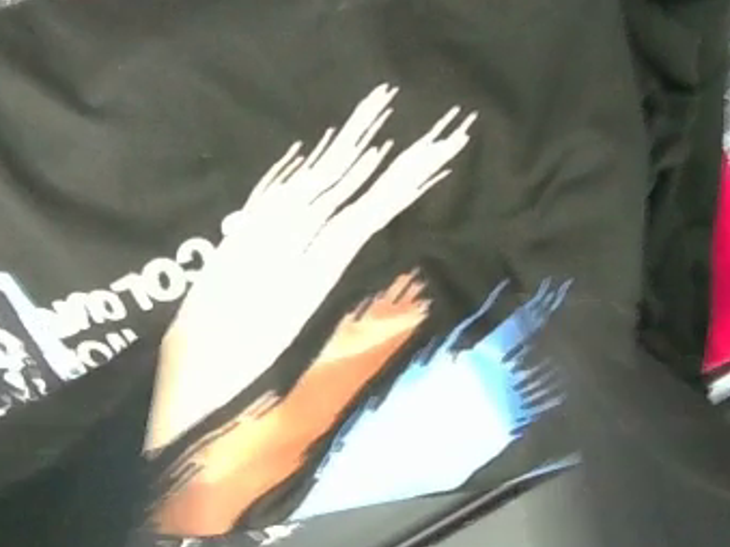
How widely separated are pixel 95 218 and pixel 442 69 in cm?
11.6

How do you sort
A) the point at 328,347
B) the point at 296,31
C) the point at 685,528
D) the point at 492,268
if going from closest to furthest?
1. the point at 685,528
2. the point at 296,31
3. the point at 492,268
4. the point at 328,347

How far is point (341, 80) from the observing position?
0.797 ft

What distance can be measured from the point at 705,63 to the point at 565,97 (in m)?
0.07

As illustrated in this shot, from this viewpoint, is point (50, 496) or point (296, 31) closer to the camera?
point (50, 496)

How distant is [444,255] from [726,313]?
0.13 meters

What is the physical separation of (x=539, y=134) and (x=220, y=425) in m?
0.15

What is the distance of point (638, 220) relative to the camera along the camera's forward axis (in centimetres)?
23.0

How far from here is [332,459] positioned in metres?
0.31

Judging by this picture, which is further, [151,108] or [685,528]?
[151,108]

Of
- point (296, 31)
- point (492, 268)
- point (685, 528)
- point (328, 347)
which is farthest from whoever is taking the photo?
point (328, 347)

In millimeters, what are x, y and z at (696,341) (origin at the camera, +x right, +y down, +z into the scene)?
(118, 24, 301)

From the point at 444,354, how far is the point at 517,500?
15.5 cm

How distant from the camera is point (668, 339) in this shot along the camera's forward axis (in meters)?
0.29

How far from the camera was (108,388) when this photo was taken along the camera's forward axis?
0.409 feet

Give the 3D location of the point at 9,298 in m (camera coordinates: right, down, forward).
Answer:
(-0.201, 0.014, 0.478)

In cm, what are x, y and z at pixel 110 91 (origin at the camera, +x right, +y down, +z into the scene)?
(-7.6, -5.4, 24.7)

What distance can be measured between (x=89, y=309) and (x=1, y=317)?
0.786 feet

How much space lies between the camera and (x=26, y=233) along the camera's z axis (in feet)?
0.87

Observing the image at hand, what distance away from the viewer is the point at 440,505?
16.67 inches

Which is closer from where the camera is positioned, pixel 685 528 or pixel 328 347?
pixel 685 528

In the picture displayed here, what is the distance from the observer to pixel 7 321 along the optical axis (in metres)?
0.48

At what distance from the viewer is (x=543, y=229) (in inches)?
9.84
